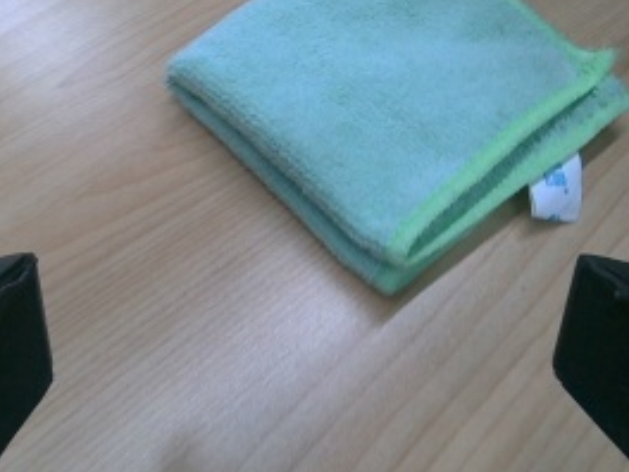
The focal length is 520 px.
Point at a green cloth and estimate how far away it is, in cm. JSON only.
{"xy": [396, 106], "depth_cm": 17.0}
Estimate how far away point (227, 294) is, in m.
0.17
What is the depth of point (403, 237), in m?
0.15
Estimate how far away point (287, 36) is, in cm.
18.5
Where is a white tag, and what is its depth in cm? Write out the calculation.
Position in the image: (553, 191)
Opposite edges: (555, 168), (555, 220)
Size in the image = 220 - 168 = 52 px
Real size ~ 1.7 cm
Depth = focal length * real size / size in the image = 520 * 1.7 / 52 = 17.0 cm
